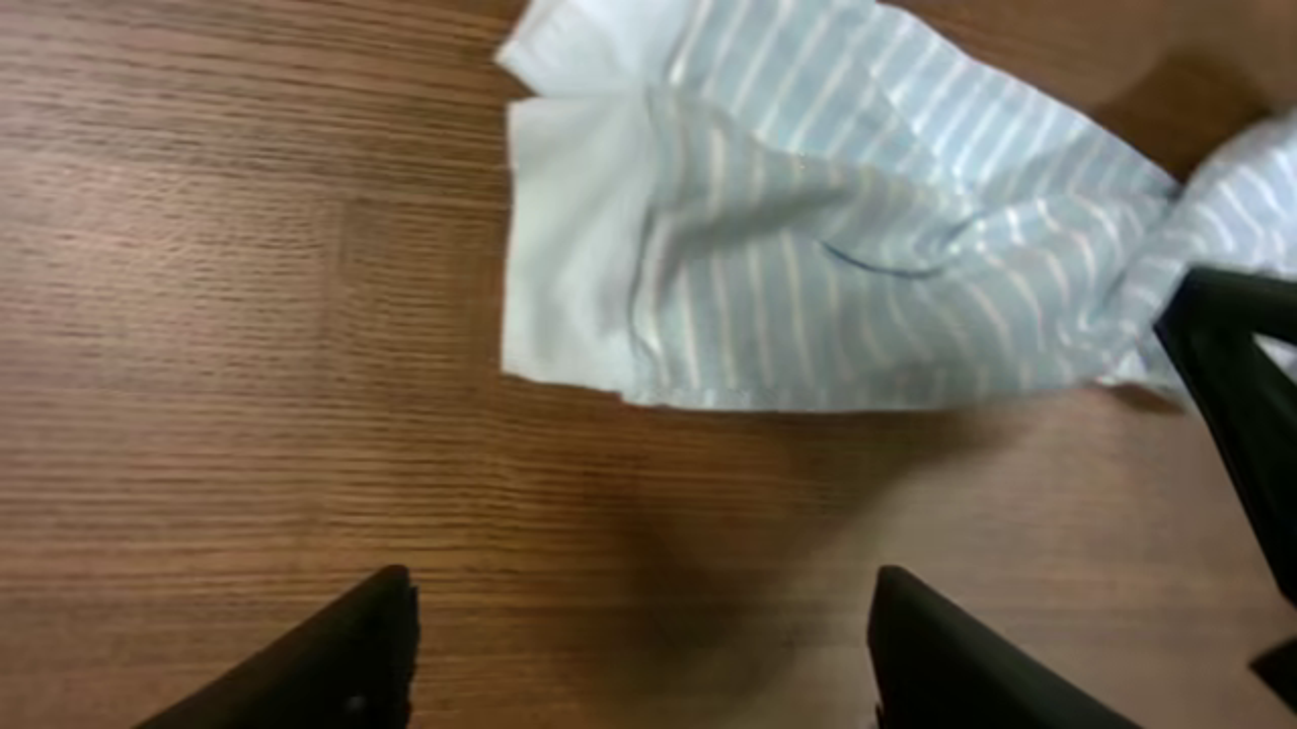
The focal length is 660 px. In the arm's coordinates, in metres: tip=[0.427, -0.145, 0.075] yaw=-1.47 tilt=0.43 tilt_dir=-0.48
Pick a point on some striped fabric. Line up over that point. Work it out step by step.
Striped fabric: pixel (917, 246)
Going straight down, the gripper lands at: (568, 458)
Gap right in the image ≈ 0.103 m
Gap up in the image ≈ 0.060 m
Image right, in the arm's axes = (cos(yaw), sin(yaw)) = (cos(-1.47), sin(-1.47)) = (0.101, -0.995)
Image up, in the arm's axes = (-sin(yaw), cos(yaw)) = (0.995, 0.101)
Move = gap right × image right + gap up × image up = 0.103 × (0.101, -0.995) + 0.060 × (0.995, 0.101) = (0.070, -0.096) m
Target = tip + move = (0.427, -0.145) + (0.070, -0.096) = (0.497, -0.241) m
Length of the move = √(0.070² + (-0.096)²) = 0.119 m
Lined up to begin with (within 0.02 m)? 0.119 ≥ 0.02, so no
